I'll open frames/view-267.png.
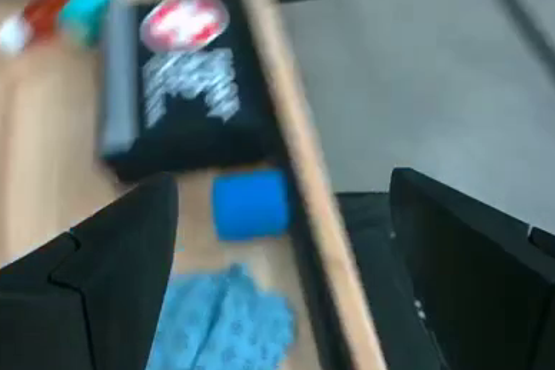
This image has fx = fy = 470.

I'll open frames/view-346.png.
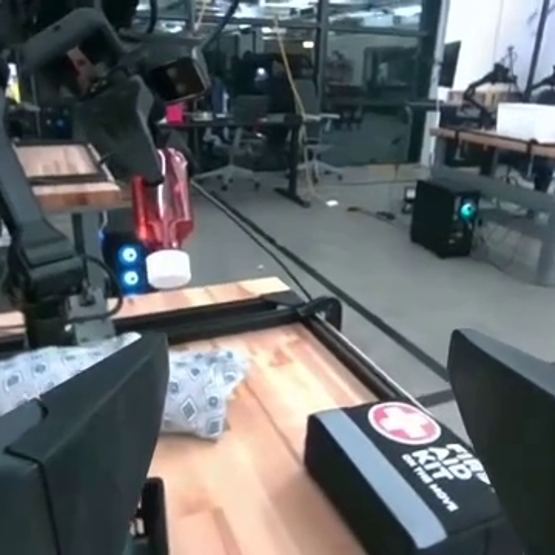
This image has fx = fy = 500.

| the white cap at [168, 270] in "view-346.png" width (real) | 3.0 centimeters |
